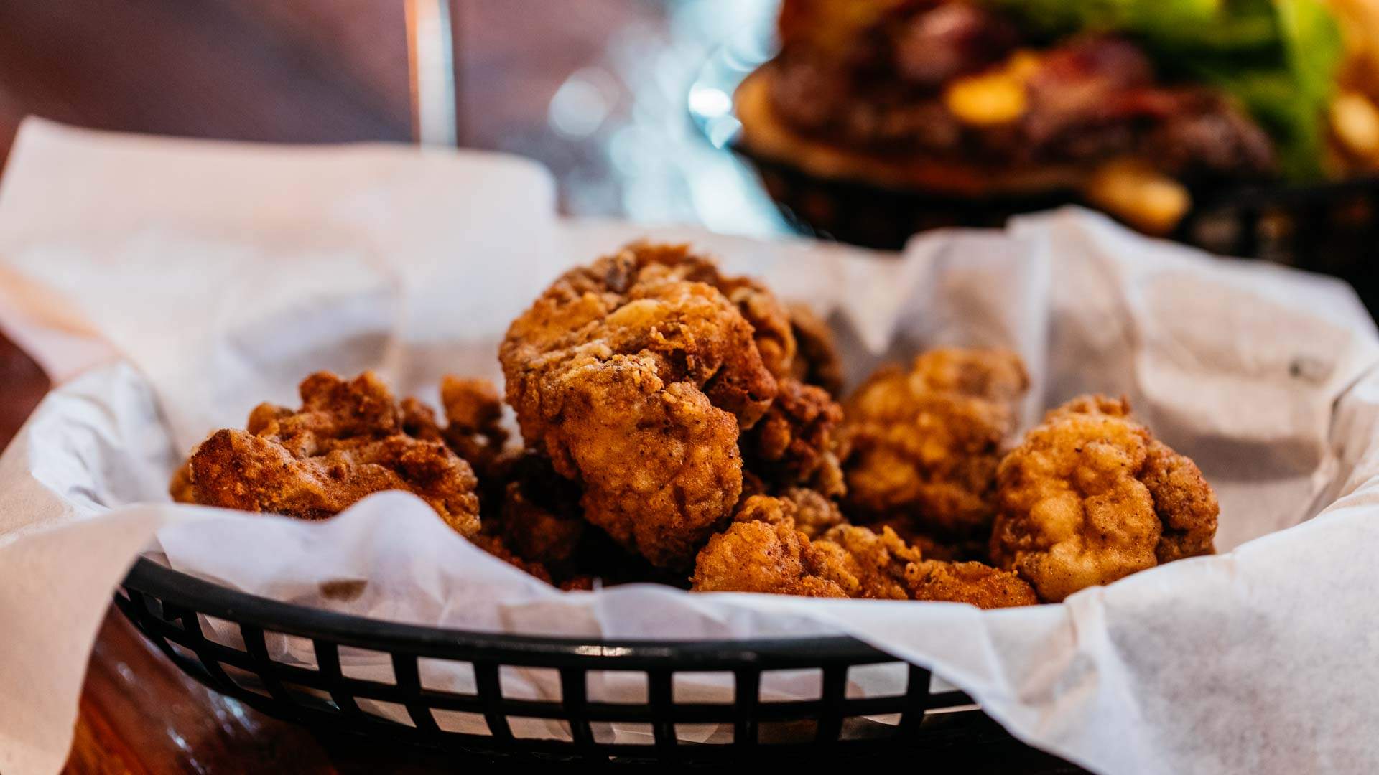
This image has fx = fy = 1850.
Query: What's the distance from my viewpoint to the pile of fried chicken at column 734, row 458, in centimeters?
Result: 32.7 cm
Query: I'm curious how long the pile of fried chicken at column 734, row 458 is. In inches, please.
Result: 7.3 in
